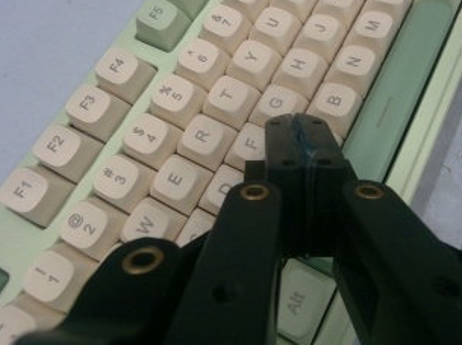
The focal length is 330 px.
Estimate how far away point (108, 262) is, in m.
0.060
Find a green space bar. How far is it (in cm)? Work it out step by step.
Position in the image: (376, 132)
Edges: (377, 79), (418, 98)
Span in the image = sqrt((418 - 377)^2 + (98 - 79)^2) = 45 px
Actual span ≈ 1.7 cm
Depth = focal length * actual span / span in the image = 330 * 1.7 / 45 = 12.5 cm
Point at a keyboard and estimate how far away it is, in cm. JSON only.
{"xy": [232, 53], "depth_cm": 13.6}
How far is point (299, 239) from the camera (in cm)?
8.8
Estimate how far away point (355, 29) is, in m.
0.133
